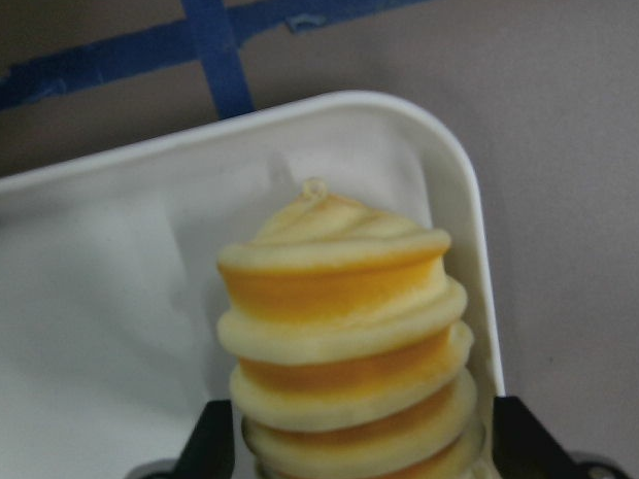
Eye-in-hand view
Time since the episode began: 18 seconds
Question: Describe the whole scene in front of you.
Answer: A cream and orange-brown swirled object, resembling soft-serve ice cream, is between two dark gripper fingers. Behind it is a white tray with rounded corners on a grey-brown surface. Strips of blue tape cross on the surface near the top.

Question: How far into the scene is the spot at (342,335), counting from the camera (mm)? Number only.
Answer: 105

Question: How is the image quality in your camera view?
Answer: Dim and somewhat blurry

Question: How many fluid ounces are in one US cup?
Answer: 8 fluid ounces

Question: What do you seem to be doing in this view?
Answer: Gripping a swirled, soft-serve-like object

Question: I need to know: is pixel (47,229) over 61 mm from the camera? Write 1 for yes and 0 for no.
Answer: 1

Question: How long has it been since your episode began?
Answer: 18 seconds

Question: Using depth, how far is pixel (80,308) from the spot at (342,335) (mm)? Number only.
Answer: 84

